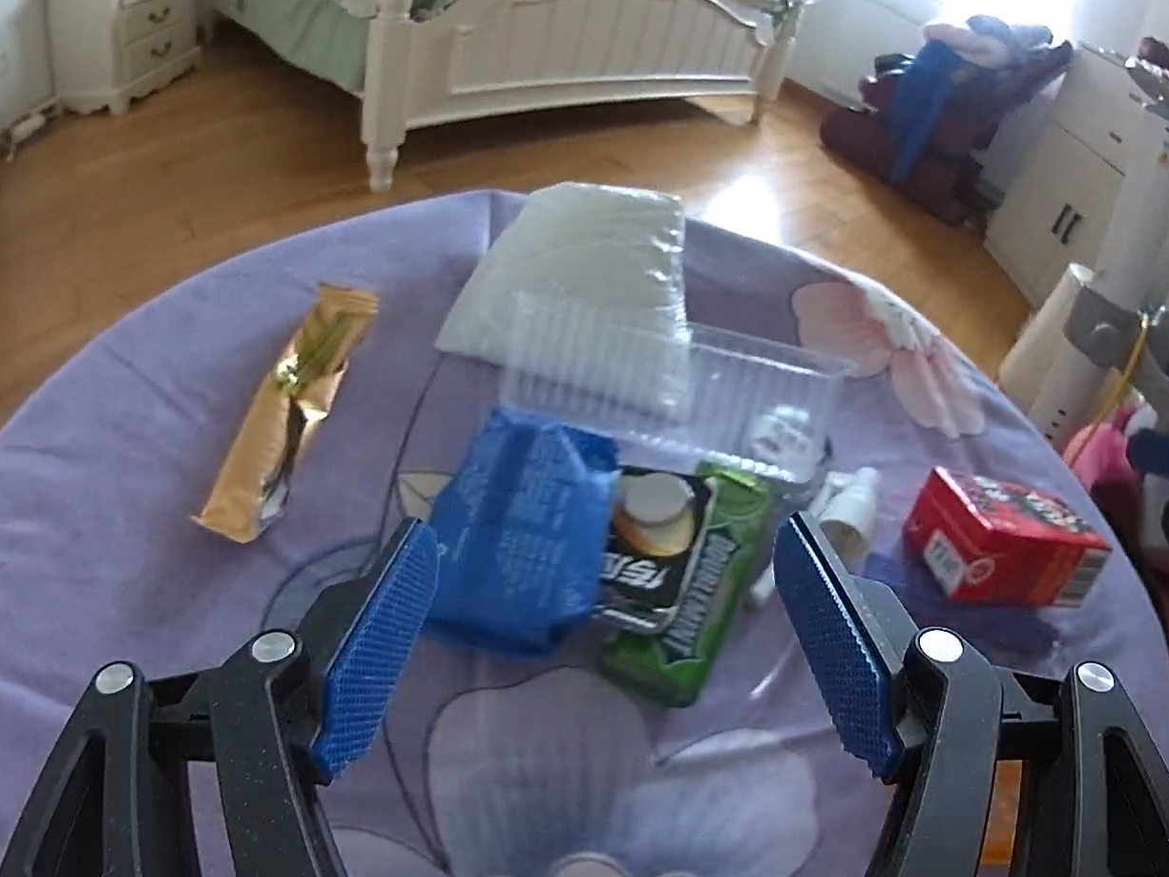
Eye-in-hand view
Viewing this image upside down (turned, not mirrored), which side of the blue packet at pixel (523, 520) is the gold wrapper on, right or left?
Right.
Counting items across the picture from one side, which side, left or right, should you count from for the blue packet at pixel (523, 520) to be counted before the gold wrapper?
Right.
